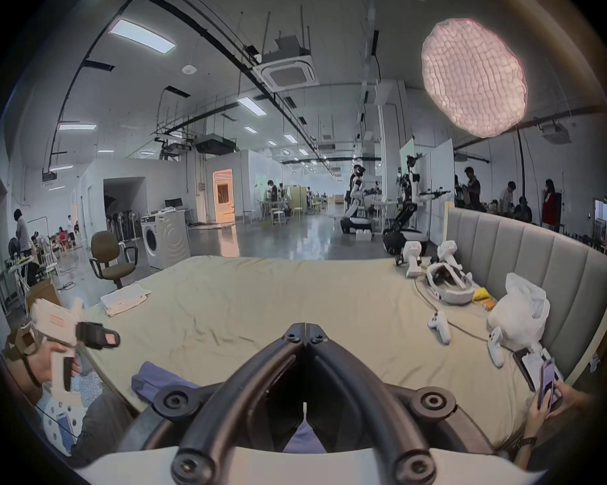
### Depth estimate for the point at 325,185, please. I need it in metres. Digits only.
7.47

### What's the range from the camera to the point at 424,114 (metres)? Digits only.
5.32

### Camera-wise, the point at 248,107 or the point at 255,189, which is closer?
point at 248,107

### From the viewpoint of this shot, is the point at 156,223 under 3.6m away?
Yes.

